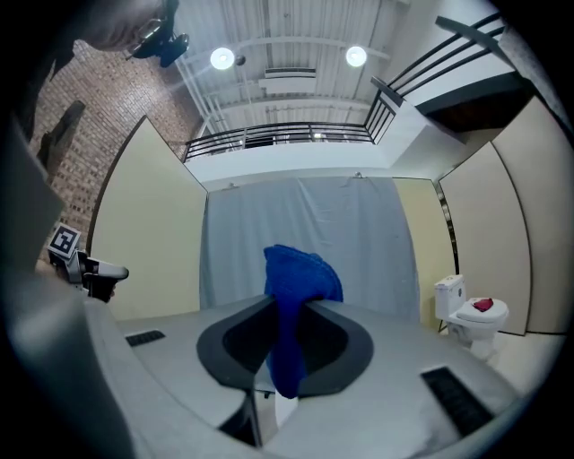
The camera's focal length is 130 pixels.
How far does the cloth located at (295, 306) sit from the spot at (393, 310)? (in cm) Round it. About 131 centimetres, straight-line.
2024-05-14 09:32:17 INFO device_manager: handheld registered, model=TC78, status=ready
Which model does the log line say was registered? The log line says the registered model is TC78.
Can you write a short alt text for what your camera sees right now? Fisheye view of a gripper holding a blue cloth in a partitioned indoor space with a toilet on the right.
Please tell me whether the spot at (274, 290) or the spot at (393, 310) is farther from the camera. It's the spot at (393, 310).
For this image, determine the depth of the cloth located at (295, 306). (in cm) Round it. 9 centimetres from the camera.
Compute the depth of the spot at (348, 151) in camera coordinates. (in cm) Round it. Somewhere near 205 centimetres.
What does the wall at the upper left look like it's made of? It looks like it's made of brick.
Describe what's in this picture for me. A wide fisheye view shows dark gripper fingers holding a blue cloth in front of a hanging grey-blue sheet, with pale partition panels, a brick wall, a white toilet with a red item on its lid, and a railing below a high ceiling with lights.
